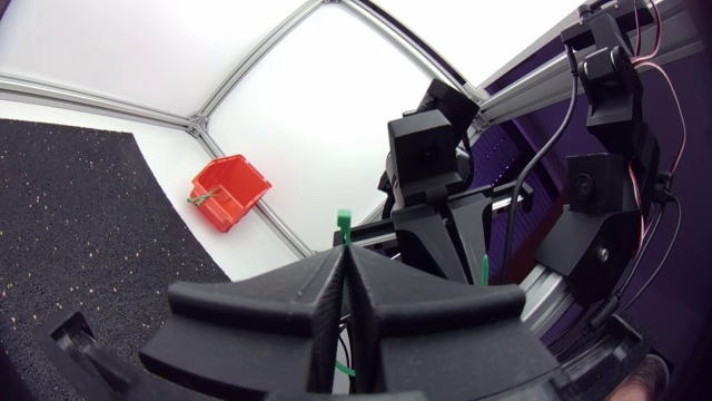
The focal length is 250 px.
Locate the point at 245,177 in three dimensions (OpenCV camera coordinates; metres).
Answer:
(-0.302, -0.012, 0.720)

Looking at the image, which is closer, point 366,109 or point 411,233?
point 411,233

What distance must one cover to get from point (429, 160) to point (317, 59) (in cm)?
77.2

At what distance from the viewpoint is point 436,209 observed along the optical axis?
172 millimetres

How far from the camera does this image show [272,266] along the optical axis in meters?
0.64

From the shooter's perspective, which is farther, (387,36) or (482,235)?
(387,36)

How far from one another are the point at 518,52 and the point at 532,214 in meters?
2.52

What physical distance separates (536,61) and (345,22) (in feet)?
5.91

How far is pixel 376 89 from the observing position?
0.80 meters

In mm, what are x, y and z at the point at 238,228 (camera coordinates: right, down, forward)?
(-296, 130, 647)

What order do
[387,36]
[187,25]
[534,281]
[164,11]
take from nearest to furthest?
[534,281]
[164,11]
[187,25]
[387,36]

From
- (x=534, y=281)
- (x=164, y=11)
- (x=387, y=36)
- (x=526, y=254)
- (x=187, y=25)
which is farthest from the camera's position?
(x=526, y=254)

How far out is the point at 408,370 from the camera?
27mm

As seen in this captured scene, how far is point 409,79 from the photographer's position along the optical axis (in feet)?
2.57

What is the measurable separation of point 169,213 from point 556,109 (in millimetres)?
2873

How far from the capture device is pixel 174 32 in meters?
0.48

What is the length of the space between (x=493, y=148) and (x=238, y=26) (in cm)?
256.2

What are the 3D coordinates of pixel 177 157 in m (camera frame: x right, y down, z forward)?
(-0.497, -0.071, 0.627)

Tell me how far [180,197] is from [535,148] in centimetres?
281.1

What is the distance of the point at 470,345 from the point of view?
0.100 ft

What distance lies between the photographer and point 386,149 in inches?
31.62

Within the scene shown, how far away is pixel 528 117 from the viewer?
204.1cm

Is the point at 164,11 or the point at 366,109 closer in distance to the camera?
the point at 164,11
